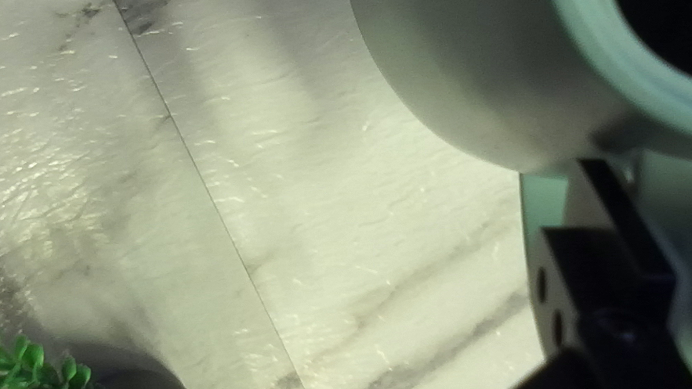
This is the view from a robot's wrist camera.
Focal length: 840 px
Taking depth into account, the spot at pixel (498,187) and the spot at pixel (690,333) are 9.6in apart.
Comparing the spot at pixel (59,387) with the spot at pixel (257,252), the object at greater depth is the spot at pixel (257,252).
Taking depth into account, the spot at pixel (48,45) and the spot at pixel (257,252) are 4.5in apart.
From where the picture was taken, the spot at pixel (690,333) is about 4.3in away.
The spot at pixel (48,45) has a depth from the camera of 13.0in.
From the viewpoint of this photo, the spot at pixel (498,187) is 13.8in away.
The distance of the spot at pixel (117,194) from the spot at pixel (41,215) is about 1.3in.
